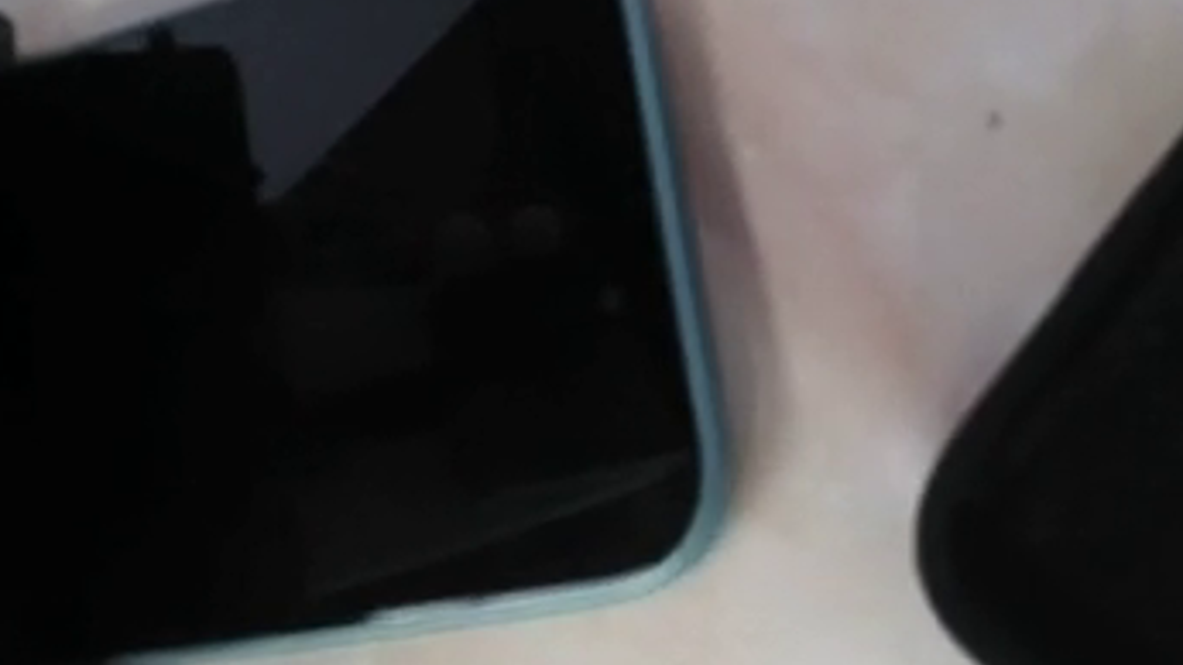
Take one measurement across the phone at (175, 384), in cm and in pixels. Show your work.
True size ~ 6.9 cm
Edges: (124, 32), (215, 653)
Apparent size = sqrt((215 - 124)**2 + (653 - 32)**2) = 628 px
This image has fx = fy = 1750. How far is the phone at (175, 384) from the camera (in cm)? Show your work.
Distance = focal length * true size / apparent size = 1750 * 6.9 / 628 = 19.2 cm
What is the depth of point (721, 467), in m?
0.163
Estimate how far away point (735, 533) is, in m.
0.171
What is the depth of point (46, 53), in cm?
20.5
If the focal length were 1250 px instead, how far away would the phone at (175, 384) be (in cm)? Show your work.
Distance = focal length * true size / apparent size = 1250 * 6.9 / 628 = 13.7 cm
